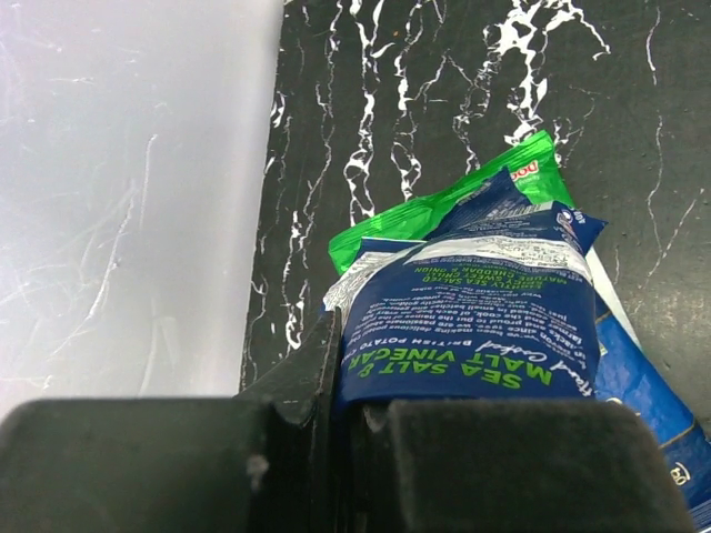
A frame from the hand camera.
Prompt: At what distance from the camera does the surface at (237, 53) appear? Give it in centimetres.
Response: 45.0

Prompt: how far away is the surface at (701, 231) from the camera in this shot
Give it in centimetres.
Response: 26.4

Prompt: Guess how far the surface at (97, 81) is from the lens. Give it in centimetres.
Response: 33.3

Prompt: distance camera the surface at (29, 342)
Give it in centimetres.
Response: 30.6

